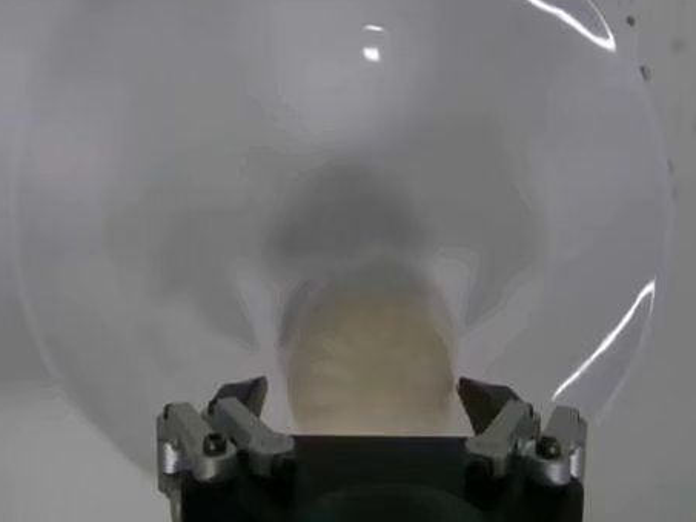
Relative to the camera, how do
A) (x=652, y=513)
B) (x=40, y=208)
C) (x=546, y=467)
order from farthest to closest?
1. (x=652, y=513)
2. (x=40, y=208)
3. (x=546, y=467)

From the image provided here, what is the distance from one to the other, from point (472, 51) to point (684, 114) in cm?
13.5

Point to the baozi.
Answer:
(366, 344)

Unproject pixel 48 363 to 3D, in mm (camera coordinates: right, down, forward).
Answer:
(-147, 50, 243)

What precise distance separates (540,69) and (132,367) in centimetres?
26.2

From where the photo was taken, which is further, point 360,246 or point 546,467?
point 360,246

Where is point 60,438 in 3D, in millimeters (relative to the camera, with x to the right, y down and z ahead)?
(-143, 88, 244)

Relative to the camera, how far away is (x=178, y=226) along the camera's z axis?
25.3 cm

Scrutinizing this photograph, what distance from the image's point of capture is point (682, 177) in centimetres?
29.7

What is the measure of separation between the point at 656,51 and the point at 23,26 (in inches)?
13.59

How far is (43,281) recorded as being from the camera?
0.795 ft

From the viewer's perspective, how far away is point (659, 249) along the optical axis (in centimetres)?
28.7

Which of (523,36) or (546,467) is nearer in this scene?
(546,467)

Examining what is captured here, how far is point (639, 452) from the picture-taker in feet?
0.95

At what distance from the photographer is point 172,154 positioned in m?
0.25

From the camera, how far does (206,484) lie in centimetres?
13.8

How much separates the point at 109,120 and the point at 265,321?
124 millimetres

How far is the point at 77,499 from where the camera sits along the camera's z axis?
9.61 inches
